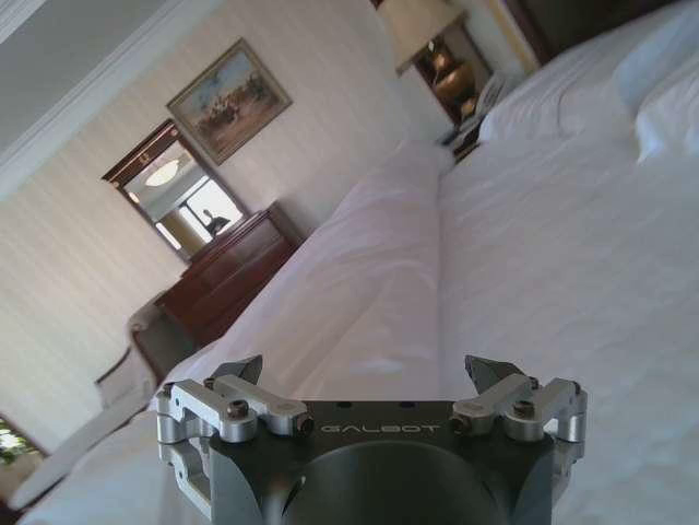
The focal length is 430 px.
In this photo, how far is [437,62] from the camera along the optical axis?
2.149 metres

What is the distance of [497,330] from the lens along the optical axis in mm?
643

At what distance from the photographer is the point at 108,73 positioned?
3164 millimetres

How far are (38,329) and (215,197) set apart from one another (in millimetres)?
1943

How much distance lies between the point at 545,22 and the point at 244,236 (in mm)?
2219

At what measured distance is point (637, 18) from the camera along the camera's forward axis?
1.201 m

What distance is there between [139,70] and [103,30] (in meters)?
0.401

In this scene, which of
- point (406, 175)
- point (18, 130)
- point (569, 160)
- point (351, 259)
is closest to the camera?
point (351, 259)

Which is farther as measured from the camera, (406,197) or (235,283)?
(235,283)

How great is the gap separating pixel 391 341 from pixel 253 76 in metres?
3.121

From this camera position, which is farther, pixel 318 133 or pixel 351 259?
pixel 318 133

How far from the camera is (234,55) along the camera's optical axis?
10.432 ft

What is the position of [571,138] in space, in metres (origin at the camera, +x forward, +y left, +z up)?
(1.069, -0.571, 0.319)

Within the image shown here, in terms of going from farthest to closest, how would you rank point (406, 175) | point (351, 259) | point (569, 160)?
point (406, 175)
point (569, 160)
point (351, 259)

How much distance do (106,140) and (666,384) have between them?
3.756 meters

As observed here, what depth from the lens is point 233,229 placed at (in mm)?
3493

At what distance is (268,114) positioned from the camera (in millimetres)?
3300

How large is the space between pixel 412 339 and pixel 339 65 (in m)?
3.074

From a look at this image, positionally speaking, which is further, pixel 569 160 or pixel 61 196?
pixel 61 196

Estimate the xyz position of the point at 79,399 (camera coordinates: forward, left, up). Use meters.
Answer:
(3.811, 2.388, -1.211)

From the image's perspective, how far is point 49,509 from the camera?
14.69 inches

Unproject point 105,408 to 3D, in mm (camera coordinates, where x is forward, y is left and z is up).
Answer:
(3747, 2115, -1267)

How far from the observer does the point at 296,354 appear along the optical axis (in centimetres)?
60.8
